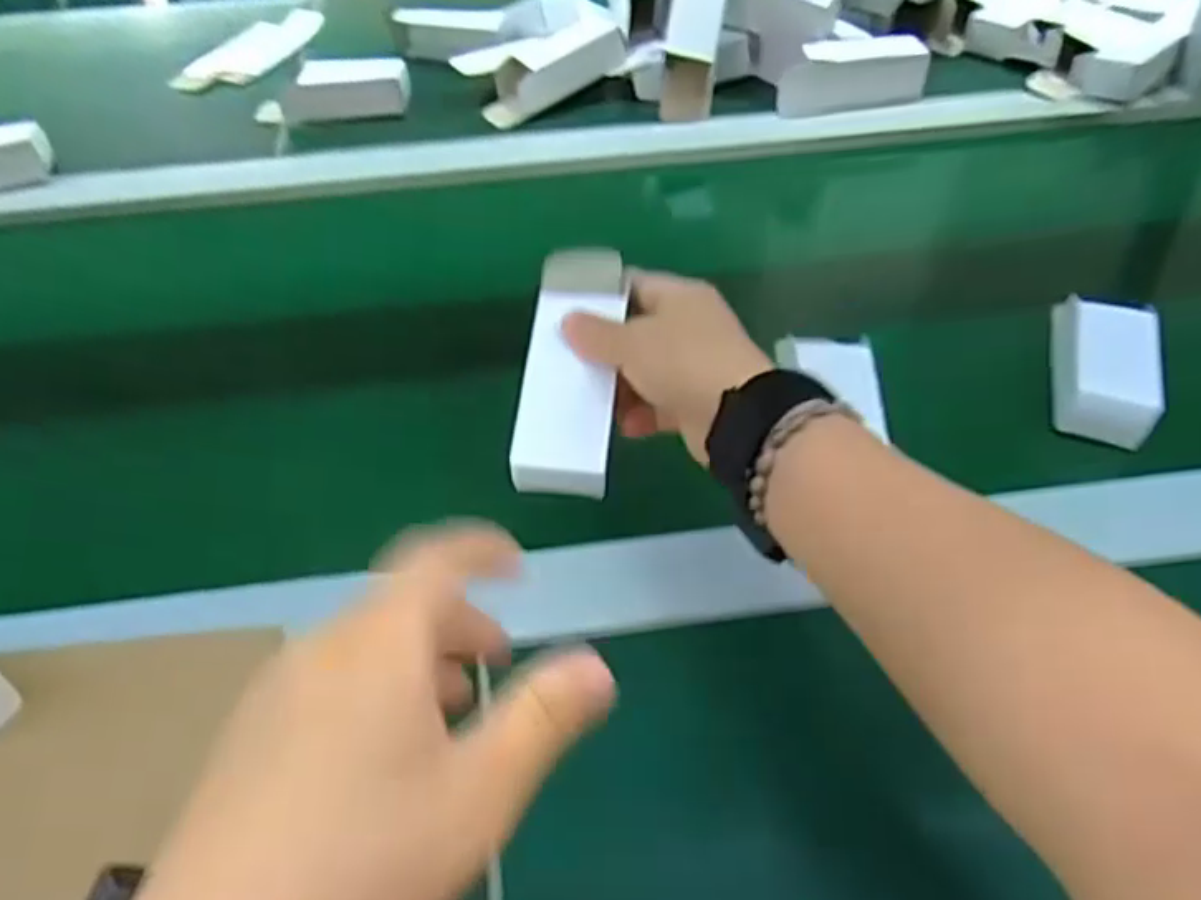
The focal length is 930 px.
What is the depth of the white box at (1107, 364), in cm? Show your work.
Endpoints: (1108, 303), (1108, 445)
Actual size: about 8.2 cm
Apparent size = 445 - 303 = 142 px
Depth = focal length * actual size / apparent size = 930 * 8.2 / 142 = 53.7 cm
